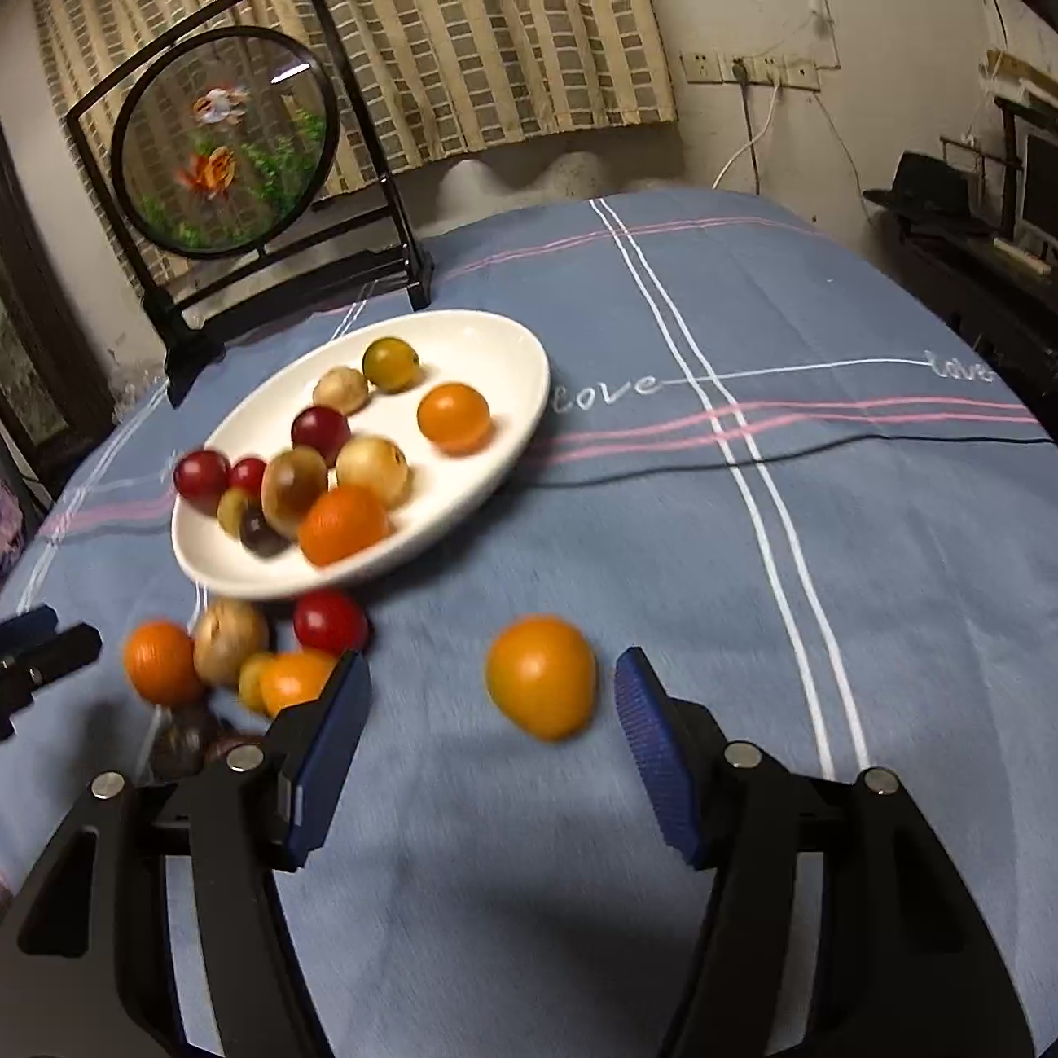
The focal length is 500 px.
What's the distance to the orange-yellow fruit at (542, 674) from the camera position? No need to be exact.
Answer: about 15 cm
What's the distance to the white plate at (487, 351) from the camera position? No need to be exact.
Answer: about 32 cm
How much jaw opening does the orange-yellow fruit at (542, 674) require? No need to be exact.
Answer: about 4 cm
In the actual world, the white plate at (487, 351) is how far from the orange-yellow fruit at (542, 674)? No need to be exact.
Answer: about 24 cm
